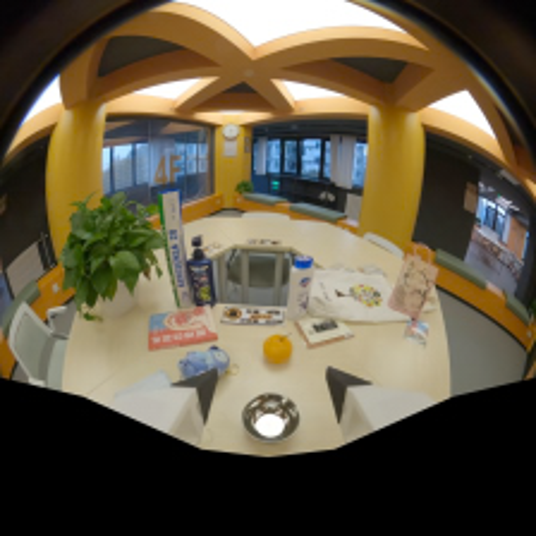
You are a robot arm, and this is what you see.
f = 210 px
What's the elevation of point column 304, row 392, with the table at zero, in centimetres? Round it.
0

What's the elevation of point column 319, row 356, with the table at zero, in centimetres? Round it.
0

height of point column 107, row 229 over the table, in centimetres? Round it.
32

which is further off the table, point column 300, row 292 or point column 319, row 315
point column 300, row 292

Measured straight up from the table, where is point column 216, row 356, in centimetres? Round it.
7

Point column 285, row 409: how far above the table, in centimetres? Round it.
5

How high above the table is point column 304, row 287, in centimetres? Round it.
12

